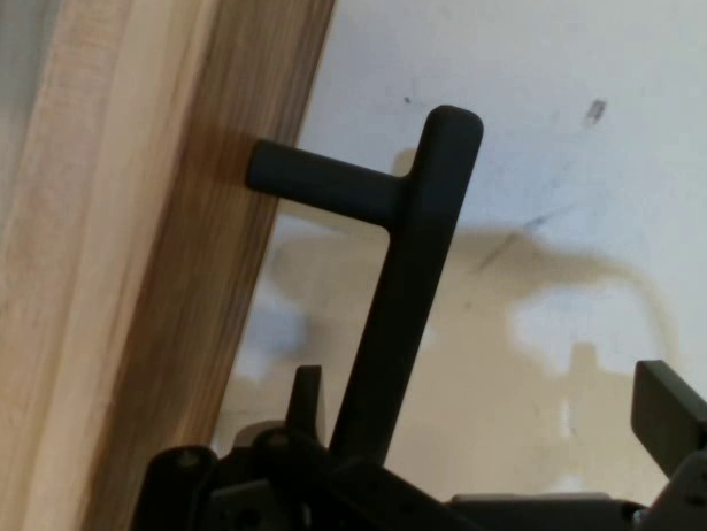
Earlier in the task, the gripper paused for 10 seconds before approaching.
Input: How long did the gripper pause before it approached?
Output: 10 seconds
Input: How far off is the black handle near (413,274) from the point at (636,75)? (Unit: millimetres) Return JSON.
Output: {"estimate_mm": 121}
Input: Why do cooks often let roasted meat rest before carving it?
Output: Resting helps the meat hold on to its juices when it's cut.
Input: is the point at (443,287) behind the point at (360,401) depth-wise
Return JSON.
Output: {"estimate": true}
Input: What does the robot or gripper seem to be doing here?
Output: It seems to be reaching for or grasping a black bar handle attached to a wooden edge.
Input: Estimate the camera's range to the black handle near (413,274). (Unit: millimetres) Return JSON.
Output: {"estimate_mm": 176}
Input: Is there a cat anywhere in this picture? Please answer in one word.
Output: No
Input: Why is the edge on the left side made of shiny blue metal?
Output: It isn't blue metal; the edge on the left looks like brown wood.
